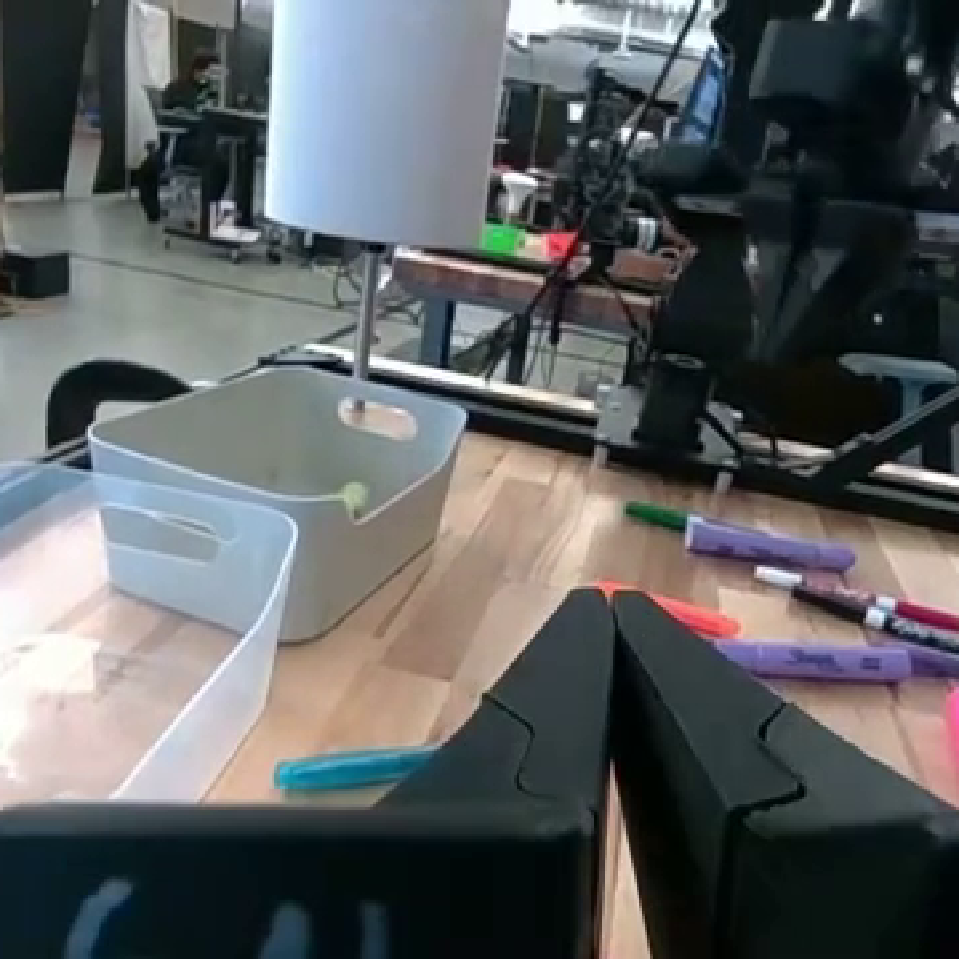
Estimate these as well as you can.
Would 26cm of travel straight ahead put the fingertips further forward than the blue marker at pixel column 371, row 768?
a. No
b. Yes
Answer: b
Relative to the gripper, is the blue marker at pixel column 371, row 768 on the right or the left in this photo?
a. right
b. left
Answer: b
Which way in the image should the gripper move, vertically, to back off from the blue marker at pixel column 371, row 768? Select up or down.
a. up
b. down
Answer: a
